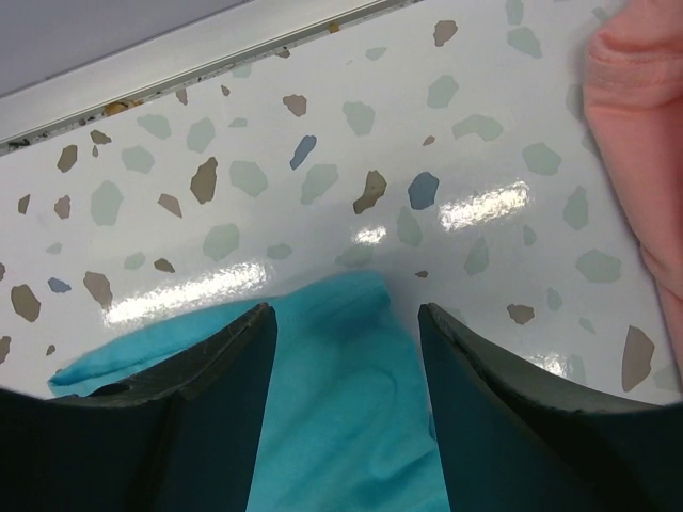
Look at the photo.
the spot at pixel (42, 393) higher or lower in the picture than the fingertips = Lower.
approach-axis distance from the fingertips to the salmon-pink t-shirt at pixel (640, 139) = 5.4 centimeters.
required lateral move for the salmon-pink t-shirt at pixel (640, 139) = Right.
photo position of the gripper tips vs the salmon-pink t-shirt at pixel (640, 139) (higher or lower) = Lower.
